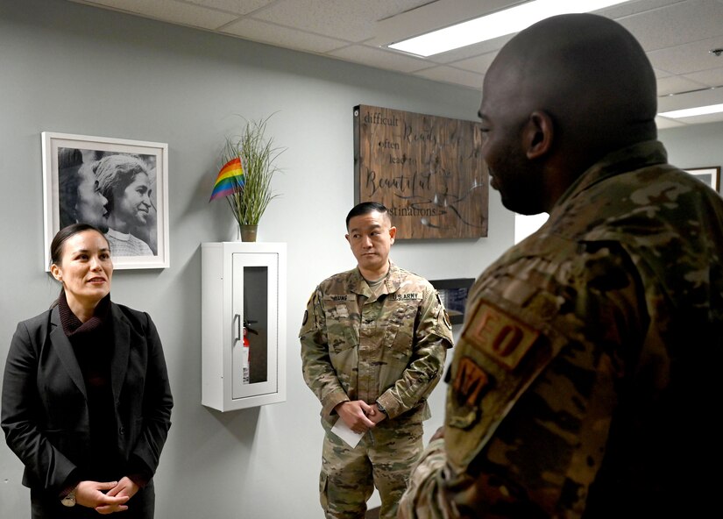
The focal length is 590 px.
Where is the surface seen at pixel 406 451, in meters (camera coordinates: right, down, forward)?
(0.18, 0.77, 2.35)

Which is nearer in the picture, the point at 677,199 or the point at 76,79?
the point at 677,199

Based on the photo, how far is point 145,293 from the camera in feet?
8.63

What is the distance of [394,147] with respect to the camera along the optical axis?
3.52 meters

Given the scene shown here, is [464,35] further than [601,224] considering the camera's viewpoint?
Yes

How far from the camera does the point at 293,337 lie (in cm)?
315

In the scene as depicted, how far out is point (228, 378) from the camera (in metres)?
2.69

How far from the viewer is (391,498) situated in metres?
2.36

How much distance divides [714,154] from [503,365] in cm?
558

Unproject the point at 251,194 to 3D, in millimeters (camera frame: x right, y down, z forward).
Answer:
(-527, -311, 2805)

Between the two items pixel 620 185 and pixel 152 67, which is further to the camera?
pixel 152 67

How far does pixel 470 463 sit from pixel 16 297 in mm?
2230

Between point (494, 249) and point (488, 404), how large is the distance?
374cm

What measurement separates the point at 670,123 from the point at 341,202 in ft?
11.6

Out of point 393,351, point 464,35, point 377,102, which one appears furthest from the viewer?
point 377,102

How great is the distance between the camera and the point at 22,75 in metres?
2.29

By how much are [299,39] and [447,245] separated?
1.67 m

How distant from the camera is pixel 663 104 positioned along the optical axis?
14.6 feet

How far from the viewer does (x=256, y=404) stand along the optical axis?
2.79 m

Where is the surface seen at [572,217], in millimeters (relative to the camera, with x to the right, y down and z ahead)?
(230, -45, 640)

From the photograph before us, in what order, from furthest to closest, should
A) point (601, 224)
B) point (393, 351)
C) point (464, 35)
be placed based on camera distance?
point (464, 35)
point (393, 351)
point (601, 224)

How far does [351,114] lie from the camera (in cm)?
337

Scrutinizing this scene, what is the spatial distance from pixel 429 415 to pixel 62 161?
1853 millimetres
